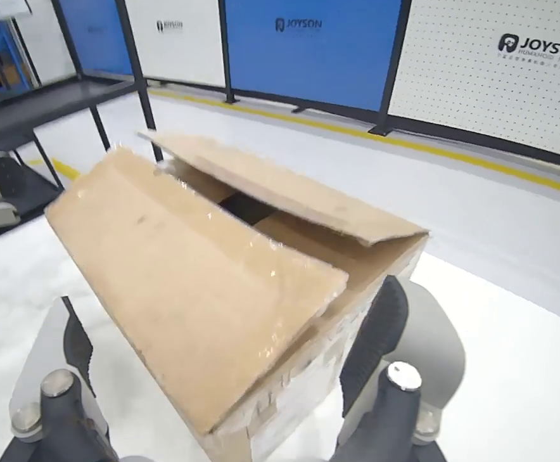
Query: Depth of pixel 403,7 from the viewer? In m, please. A rough figure will do. Answer in JSON.
Result: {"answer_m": 2.0}
